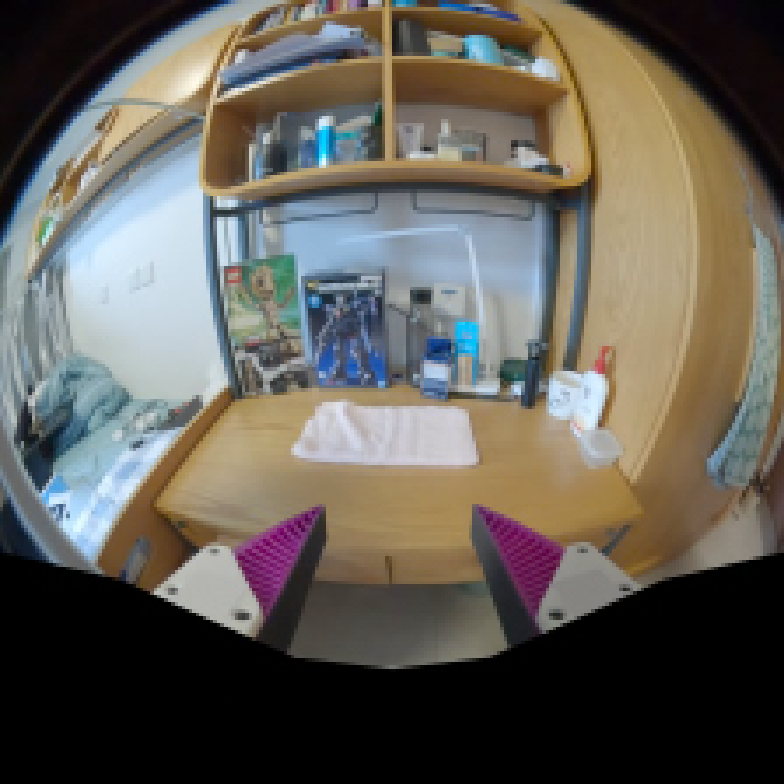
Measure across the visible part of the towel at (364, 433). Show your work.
Actual size ≈ 35.6 cm
Edges: (303, 430), (475, 440)
Apparent size = √((475 − 303)² + (440 − 430)²) = 172 px
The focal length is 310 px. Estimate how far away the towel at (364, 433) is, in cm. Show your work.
Distance from the camera = focal length × actual size ÷ apparent size = 310 × 35.6 ÷ 172 = 64.2 cm
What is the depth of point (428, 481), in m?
0.51
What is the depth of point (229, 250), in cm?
77.9
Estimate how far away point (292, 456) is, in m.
0.57
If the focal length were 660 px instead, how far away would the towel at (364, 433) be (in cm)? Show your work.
Distance from the camera = focal length × actual size ÷ apparent size = 660 × 35.6 ÷ 172 = 136.6 cm
